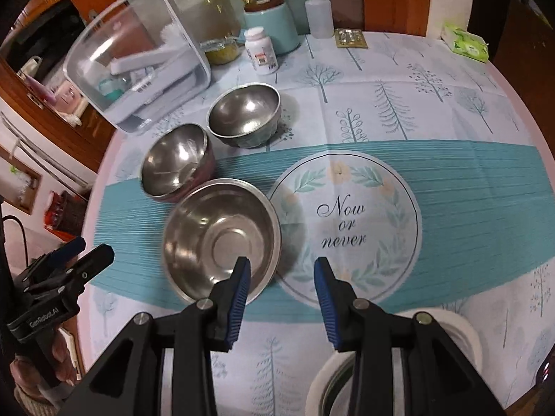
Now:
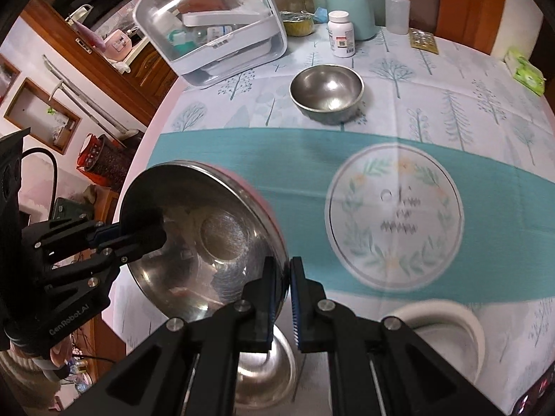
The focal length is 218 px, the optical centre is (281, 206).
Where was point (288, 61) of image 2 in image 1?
[214, 91]
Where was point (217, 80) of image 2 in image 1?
[151, 123]
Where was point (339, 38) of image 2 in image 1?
[258, 55]
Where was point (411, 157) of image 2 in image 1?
[345, 161]
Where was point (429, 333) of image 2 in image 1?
hidden
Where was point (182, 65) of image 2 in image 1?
[114, 114]
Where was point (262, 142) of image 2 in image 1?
hidden
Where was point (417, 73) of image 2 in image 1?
[346, 72]
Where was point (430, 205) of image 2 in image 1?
[376, 208]
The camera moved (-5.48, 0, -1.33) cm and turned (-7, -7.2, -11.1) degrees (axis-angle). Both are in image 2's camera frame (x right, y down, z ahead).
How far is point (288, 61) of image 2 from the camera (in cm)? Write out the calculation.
Same point in image 1: (214, 91)
Lens distortion: too large to triangulate
Depth ~ 39.0 cm
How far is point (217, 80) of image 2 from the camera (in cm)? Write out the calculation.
Same point in image 1: (151, 123)
Lens distortion: too large to triangulate
Depth ~ 42.1 cm
